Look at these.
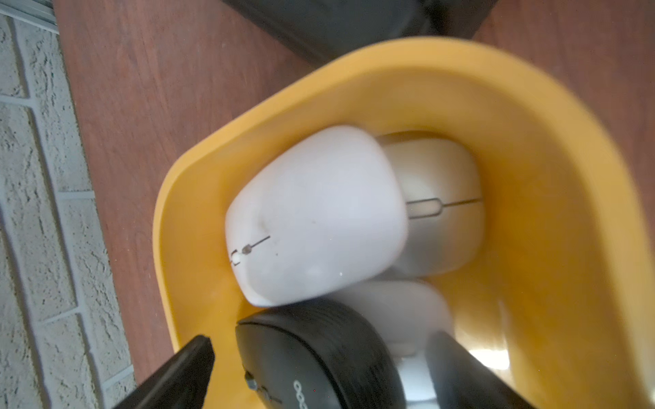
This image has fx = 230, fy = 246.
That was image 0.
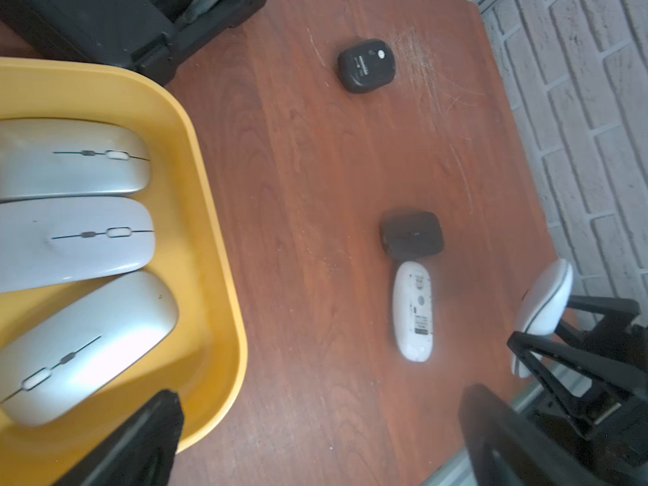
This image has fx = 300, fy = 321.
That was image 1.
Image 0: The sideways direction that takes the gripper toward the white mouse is right.
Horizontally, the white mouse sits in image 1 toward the left.
